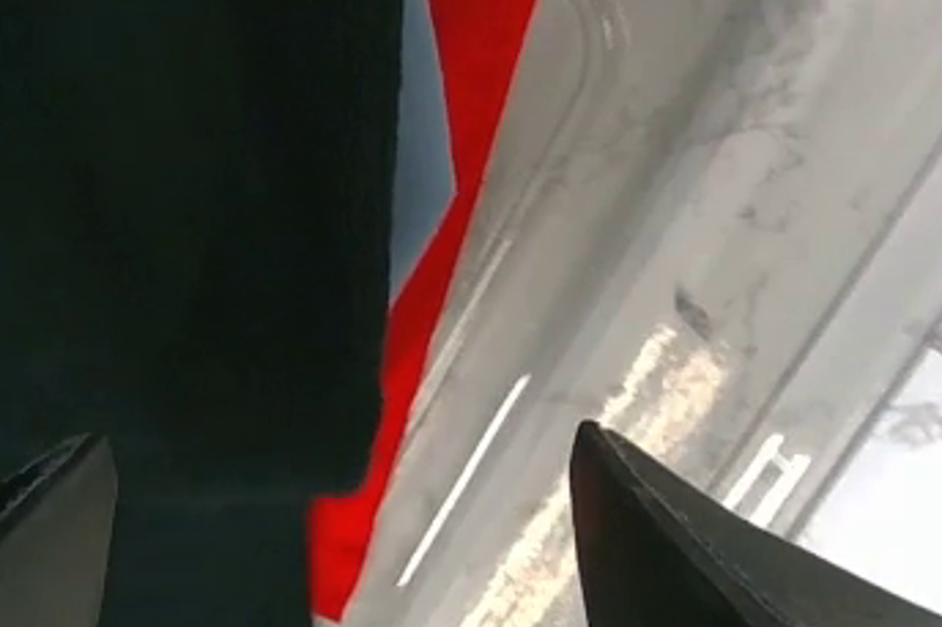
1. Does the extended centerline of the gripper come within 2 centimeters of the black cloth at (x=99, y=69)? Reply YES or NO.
NO.
